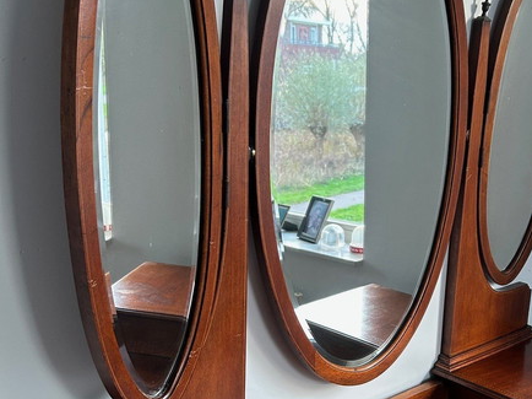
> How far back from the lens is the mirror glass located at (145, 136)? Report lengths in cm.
Along the camera's viewing axis, the mirror glass located at (145, 136) is 107.2 cm out.
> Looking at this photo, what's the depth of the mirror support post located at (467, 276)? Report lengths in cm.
Seen from the camera, the mirror support post located at (467, 276) lies at a depth of 157.0 cm.
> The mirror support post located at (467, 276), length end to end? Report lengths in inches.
The maximum extent of the mirror support post located at (467, 276) is roughly 22.1 in.
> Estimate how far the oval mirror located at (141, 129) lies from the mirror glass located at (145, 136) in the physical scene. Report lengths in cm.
The real-world distance between the mirror glass located at (145, 136) and the oval mirror located at (141, 129) is approximately 1.0 cm.
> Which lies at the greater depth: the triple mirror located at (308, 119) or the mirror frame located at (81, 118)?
Of the triple mirror located at (308, 119) and the mirror frame located at (81, 118), the one with the larger depth is the triple mirror.
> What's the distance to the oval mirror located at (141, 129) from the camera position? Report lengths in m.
The oval mirror located at (141, 129) sits 1.066 m from the camera.
